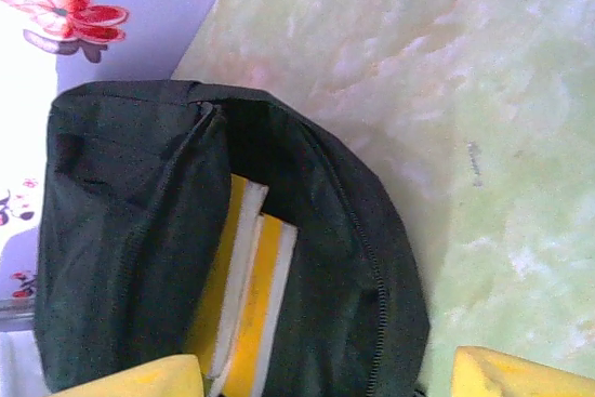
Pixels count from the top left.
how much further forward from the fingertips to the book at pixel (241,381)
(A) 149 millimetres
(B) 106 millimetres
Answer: A
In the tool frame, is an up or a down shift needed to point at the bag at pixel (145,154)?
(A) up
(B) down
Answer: B
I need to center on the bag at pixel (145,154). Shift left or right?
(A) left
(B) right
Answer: A
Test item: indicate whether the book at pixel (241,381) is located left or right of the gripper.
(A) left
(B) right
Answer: A
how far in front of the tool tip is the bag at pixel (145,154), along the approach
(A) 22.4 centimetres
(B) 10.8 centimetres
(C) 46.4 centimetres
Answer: A
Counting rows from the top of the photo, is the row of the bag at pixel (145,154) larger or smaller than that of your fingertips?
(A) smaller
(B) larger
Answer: A
